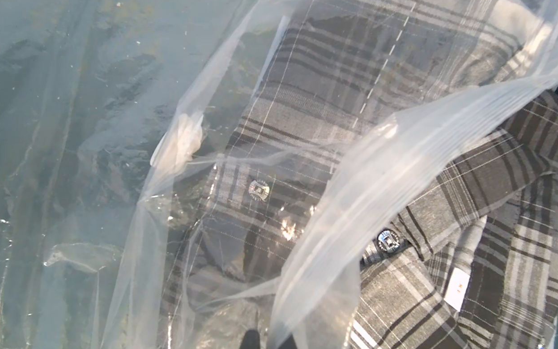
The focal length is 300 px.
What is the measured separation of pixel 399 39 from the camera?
0.665ft

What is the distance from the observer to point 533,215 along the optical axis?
20.5 cm

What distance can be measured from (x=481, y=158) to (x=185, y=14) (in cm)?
23.0

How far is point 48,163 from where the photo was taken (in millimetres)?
203

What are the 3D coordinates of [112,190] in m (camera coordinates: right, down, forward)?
(-0.116, 0.010, 0.206)

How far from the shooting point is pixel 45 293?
0.650ft

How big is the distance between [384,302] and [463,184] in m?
0.086

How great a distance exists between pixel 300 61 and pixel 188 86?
0.275 ft

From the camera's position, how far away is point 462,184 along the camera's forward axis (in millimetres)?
198

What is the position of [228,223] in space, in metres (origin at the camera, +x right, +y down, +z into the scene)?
(-0.031, 0.027, 0.186)

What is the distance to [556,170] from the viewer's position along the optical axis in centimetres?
21.2

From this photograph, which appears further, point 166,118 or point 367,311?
point 166,118

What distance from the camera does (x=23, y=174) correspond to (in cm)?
20.1

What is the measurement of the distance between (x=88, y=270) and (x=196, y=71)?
0.148m

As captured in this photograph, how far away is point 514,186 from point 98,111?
0.939 feet

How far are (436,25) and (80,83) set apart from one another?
0.841 ft

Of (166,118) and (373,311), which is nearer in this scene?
(373,311)

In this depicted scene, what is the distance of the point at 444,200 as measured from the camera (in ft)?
0.641

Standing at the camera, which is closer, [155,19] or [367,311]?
[367,311]

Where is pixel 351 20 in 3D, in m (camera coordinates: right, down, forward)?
(0.050, -0.101, 0.204)

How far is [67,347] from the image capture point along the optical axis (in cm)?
19.7
